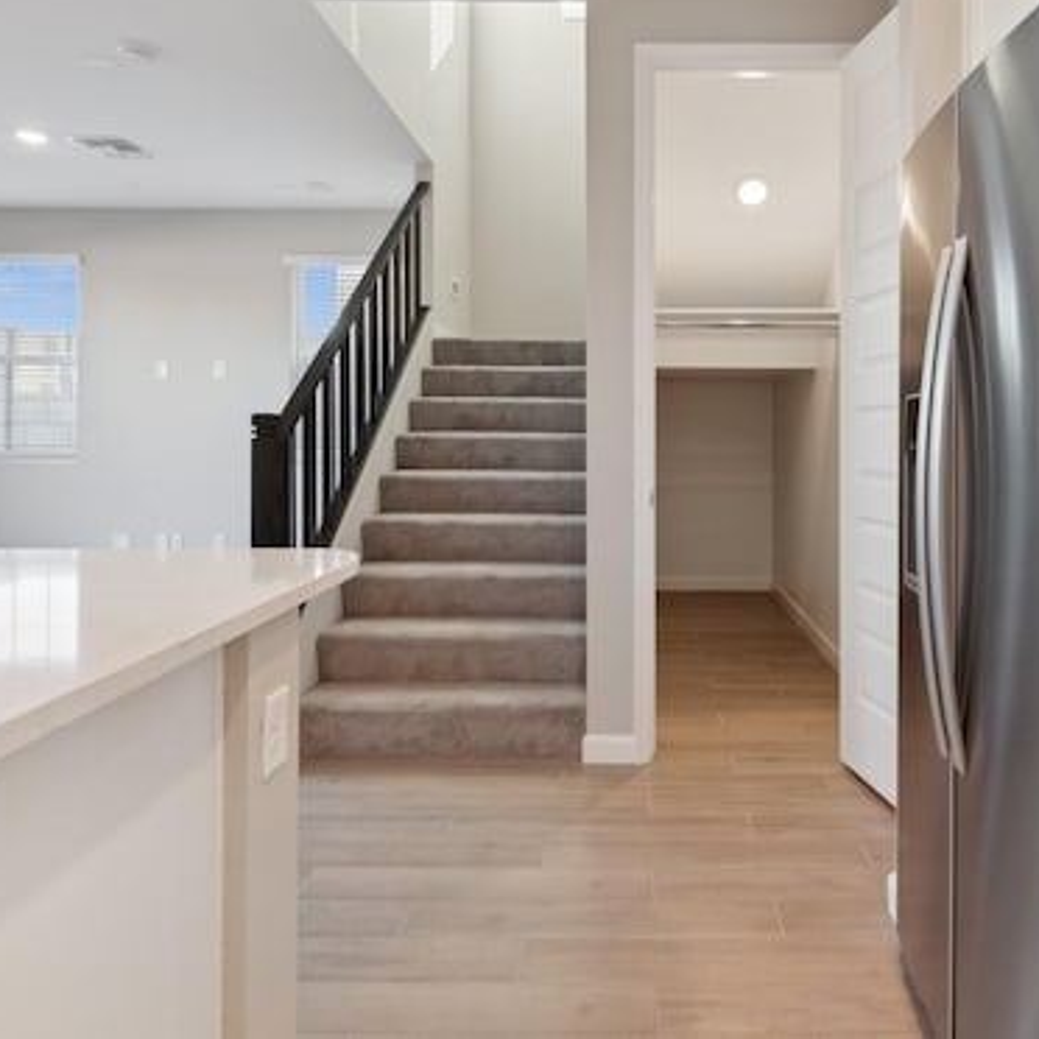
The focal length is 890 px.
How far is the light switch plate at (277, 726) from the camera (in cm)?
121.4
